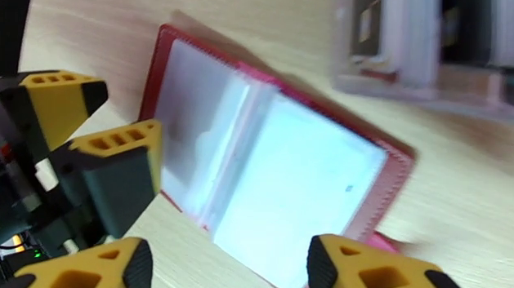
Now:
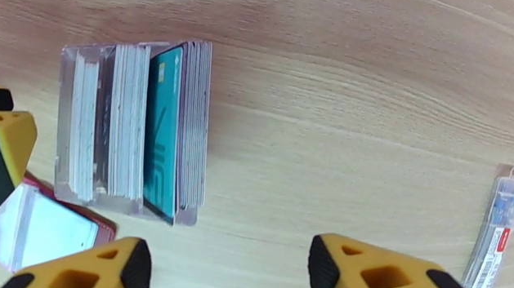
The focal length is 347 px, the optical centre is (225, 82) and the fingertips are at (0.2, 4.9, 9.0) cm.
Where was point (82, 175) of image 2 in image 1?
[416, 38]
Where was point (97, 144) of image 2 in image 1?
out of view
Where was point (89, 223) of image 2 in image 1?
[371, 149]
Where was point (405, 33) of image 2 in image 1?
out of view
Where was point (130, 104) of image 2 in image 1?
out of view
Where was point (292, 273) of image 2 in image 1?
out of view
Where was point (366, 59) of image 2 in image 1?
out of view
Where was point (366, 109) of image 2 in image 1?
out of view
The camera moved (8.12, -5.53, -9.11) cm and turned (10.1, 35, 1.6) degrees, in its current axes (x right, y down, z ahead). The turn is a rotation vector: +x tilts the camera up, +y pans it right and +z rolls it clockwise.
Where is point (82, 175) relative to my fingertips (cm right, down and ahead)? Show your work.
Match in image 1: (416, 38)
Lens distortion: too large to triangulate
Depth by eye ≈ 19.1 cm
Right of the camera ≈ -8.7 cm
Down from the camera ≈ 5.7 cm
Offset = (right, down, depth) − fingertips = (-8.7, 5.7, 19.1) − (0.2, 4.9, 9.0) = (-8.9, 0.8, 10.1) cm
Between the fingers? no
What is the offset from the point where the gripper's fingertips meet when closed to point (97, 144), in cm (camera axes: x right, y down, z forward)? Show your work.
Match in image 1: out of view, so can't triangulate
Depth by eye ≈ 19.7 cm
Right of the camera ≈ -7.7 cm
Down from the camera ≈ 3.7 cm
Offset = (right, down, depth) − fingertips = (-7.7, 3.7, 19.7) − (0.2, 4.9, 9.0) = (-7.9, -1.2, 10.7) cm
Between the fingers? no
